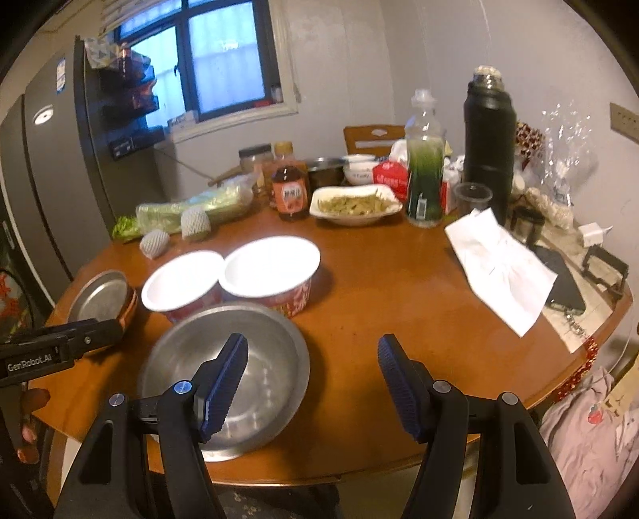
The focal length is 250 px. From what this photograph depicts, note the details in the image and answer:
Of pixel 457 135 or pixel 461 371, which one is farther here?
pixel 457 135

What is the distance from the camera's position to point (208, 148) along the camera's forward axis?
4.109 ft

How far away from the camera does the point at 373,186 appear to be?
49.4cm

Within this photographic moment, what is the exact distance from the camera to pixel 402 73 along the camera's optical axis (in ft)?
3.22

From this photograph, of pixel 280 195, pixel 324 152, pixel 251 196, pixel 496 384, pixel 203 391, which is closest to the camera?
pixel 203 391

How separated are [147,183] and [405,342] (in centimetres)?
150.2

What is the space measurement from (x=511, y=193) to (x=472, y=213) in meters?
0.16

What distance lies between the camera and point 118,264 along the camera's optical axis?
0.43 meters

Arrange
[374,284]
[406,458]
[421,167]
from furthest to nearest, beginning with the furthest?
[421,167] > [374,284] > [406,458]

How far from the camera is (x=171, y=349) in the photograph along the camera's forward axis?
19.1cm

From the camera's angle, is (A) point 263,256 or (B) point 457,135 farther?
(B) point 457,135

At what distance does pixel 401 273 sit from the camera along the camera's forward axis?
29.8 cm

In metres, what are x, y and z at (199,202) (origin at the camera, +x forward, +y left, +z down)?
(0.457, 0.239, -0.147)

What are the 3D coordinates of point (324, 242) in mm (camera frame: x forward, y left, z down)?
(386, -14, -48)

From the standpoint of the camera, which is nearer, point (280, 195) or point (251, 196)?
point (280, 195)

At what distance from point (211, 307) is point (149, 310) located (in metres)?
0.16

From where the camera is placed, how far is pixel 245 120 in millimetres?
1204

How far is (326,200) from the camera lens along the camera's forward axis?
48.2cm

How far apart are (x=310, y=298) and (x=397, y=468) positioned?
0.20 m

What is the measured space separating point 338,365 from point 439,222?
31.4 cm

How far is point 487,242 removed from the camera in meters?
0.25

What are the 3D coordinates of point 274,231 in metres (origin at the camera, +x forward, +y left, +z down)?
(0.442, 0.074, -0.076)

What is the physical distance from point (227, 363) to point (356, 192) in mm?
470
